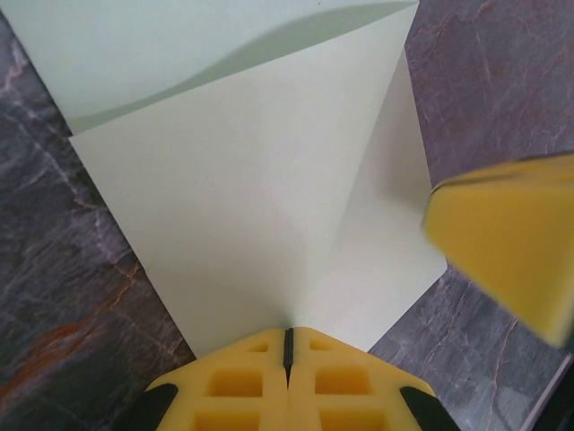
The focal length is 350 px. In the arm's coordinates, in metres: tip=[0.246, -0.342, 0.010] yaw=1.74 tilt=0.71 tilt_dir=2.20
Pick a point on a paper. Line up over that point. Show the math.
Paper: at (226, 180)
Spot straight below the gripper: (282, 344)
Offset right in the image ~ -0.015 m
Offset up in the image ~ 0.045 m
Image right, in the arm's axes = (cos(yaw), sin(yaw)) = (cos(1.74), sin(1.74)) = (-0.168, 0.986)
Image up, in the arm's axes = (-sin(yaw), cos(yaw)) = (-0.986, -0.168)
Move = offset right * image right + offset up * image up = -0.015 * (-0.168, 0.986) + 0.045 * (-0.986, -0.168) = (-0.042, -0.022) m
Target = tip + move = (0.246, -0.342) + (-0.042, -0.022) = (0.204, -0.364) m
Length of the move = sqrt((-0.042)**2 + (-0.022)**2) = 0.047 m
Lined up before the move (within 0.02 m)? 0.047 >= 0.02, so no
